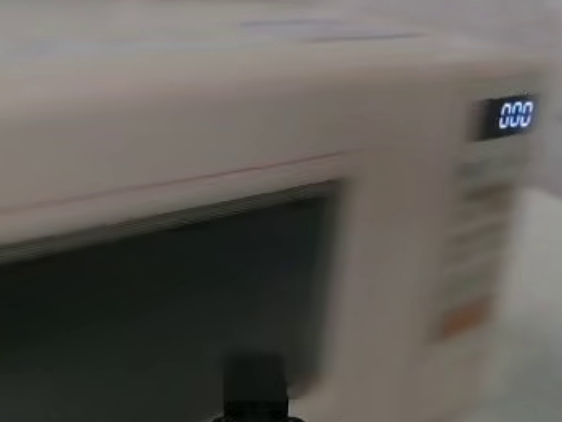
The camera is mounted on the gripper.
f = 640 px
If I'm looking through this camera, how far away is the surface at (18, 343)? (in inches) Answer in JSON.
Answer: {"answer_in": 8.9}
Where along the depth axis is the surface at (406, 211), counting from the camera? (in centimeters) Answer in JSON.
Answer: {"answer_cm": 34.2}
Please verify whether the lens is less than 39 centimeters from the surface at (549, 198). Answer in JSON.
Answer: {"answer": false}
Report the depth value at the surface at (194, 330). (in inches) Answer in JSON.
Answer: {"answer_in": 11.1}
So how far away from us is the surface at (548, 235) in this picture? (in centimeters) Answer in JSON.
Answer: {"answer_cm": 76.9}
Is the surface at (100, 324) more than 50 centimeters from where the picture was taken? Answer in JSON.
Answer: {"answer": false}
